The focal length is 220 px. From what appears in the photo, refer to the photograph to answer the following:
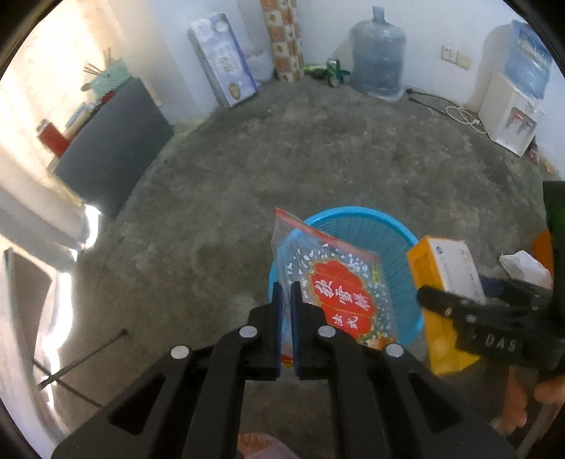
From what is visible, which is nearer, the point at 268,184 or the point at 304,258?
the point at 304,258

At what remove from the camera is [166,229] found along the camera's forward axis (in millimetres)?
659

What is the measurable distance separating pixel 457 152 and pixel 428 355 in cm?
74.4

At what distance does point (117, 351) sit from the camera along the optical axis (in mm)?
495

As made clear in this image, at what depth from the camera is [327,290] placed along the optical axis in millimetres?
143

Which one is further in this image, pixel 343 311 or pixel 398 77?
pixel 398 77

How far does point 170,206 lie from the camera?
2.297 ft

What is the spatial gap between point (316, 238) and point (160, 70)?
3.641 ft

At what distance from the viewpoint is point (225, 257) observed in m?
0.577

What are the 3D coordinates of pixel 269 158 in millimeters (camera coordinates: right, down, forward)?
(-44, -273, 711)

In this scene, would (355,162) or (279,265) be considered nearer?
(279,265)

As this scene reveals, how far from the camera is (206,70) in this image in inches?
29.98

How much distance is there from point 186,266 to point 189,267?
11mm

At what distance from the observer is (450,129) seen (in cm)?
65.9

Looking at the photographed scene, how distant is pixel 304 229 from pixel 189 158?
0.811 metres

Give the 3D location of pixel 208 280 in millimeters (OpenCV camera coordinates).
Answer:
(-203, 119, 557)

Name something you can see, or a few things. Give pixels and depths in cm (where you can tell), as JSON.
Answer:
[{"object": "clear snack bag", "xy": [330, 279]}, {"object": "blue basket", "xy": [374, 230], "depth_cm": 34.1}, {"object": "concrete floor", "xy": [247, 169], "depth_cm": 70.4}]

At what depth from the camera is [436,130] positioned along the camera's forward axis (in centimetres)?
66.3
